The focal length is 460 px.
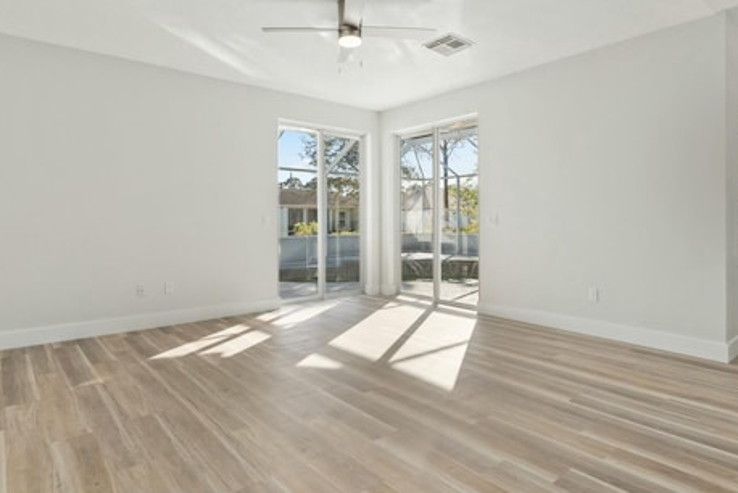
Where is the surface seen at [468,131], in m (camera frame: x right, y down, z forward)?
(1.30, -1.54, 6.09)

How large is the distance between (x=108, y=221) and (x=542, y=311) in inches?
185

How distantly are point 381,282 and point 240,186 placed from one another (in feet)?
8.92

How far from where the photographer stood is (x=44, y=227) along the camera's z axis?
14.0 feet

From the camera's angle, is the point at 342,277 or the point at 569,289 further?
the point at 342,277

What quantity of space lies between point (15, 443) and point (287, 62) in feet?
13.0

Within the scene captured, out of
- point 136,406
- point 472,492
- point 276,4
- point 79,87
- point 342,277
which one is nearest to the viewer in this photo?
point 472,492

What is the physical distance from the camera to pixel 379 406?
3.01 metres

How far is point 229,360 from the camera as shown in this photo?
153 inches

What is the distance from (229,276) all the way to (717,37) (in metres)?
5.35

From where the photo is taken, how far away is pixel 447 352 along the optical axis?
13.8 ft

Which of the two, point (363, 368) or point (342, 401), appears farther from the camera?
point (363, 368)

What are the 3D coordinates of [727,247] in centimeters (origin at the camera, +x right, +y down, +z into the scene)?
(296, -1, 399)

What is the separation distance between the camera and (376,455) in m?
2.40

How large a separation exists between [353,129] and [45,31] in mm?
3936

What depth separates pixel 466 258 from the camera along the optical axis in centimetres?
627

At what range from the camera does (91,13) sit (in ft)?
12.0

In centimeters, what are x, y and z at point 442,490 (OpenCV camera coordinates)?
(31, 105, 211)

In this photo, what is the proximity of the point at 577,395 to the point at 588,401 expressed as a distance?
0.11 m

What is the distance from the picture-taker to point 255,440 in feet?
8.32

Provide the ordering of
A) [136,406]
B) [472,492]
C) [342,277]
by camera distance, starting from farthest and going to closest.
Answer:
[342,277]
[136,406]
[472,492]

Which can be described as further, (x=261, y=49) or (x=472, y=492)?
(x=261, y=49)

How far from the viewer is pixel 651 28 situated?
416 cm
